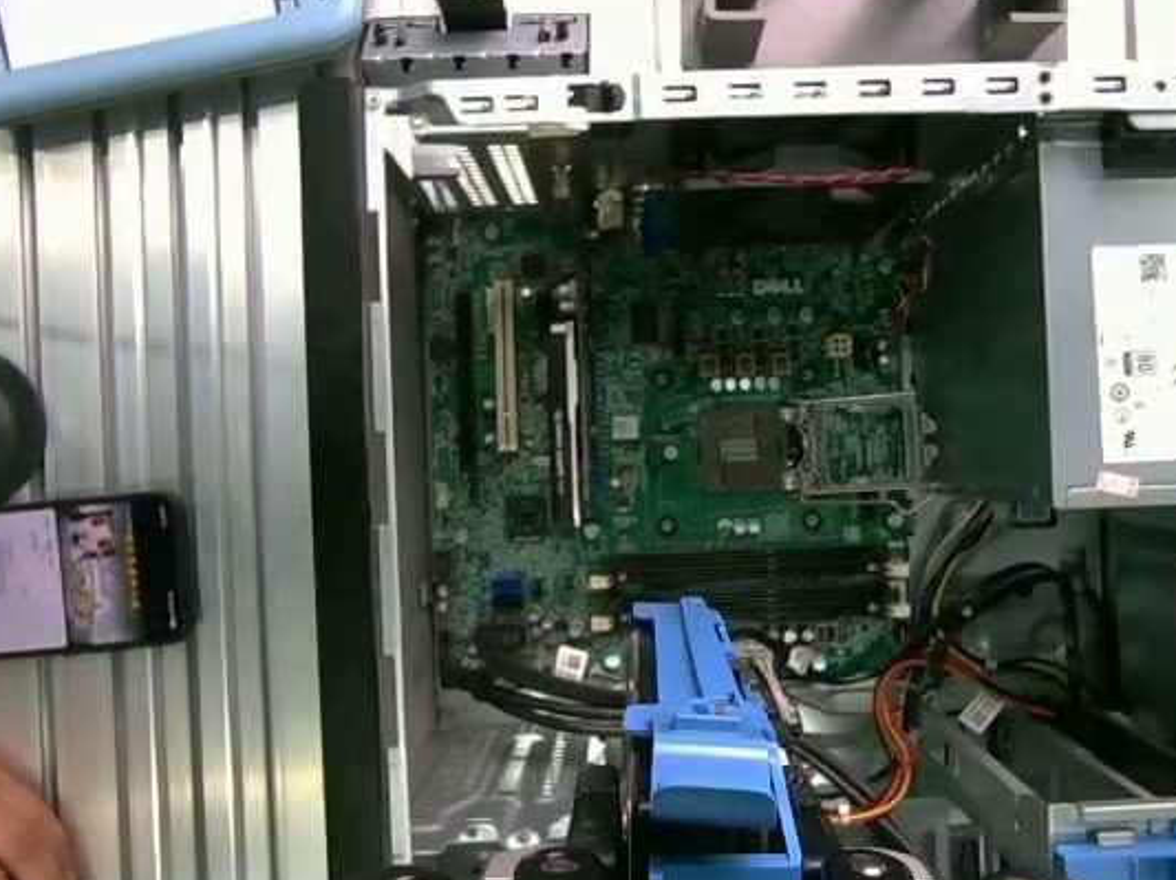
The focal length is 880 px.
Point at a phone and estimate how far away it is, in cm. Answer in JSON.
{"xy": [73, 574], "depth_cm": 44.7}
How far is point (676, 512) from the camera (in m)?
0.449
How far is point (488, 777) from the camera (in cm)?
37.4
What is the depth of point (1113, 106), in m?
0.296
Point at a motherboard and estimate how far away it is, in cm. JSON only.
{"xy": [660, 424], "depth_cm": 44.9}
